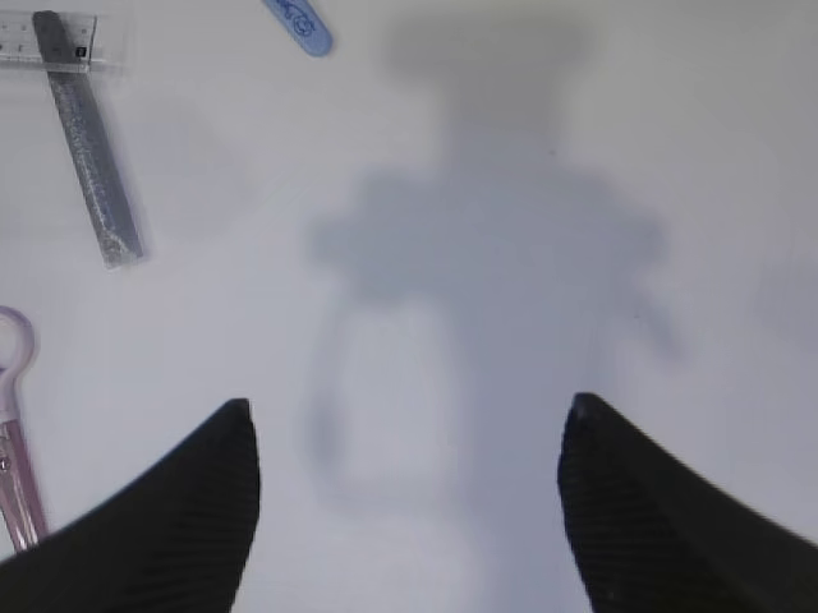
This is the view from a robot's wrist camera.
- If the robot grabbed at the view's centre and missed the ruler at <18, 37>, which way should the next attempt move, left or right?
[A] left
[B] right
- A
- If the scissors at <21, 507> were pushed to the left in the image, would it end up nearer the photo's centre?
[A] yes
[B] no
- B
